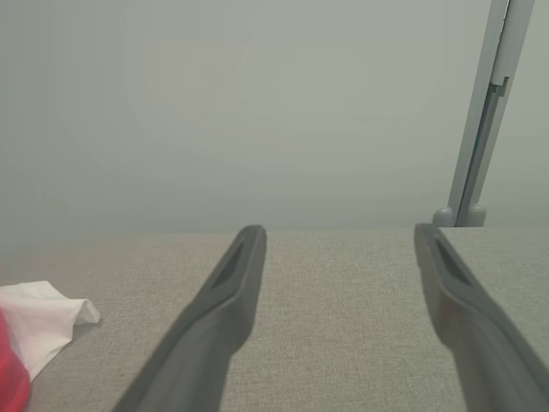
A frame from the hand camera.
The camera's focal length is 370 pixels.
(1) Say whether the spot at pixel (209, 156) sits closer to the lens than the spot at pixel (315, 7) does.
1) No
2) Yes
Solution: 1
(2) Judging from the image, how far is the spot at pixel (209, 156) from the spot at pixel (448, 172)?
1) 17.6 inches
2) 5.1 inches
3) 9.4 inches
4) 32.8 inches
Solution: 1
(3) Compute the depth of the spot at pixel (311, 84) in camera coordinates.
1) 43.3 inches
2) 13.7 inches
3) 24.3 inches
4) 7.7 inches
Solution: 3
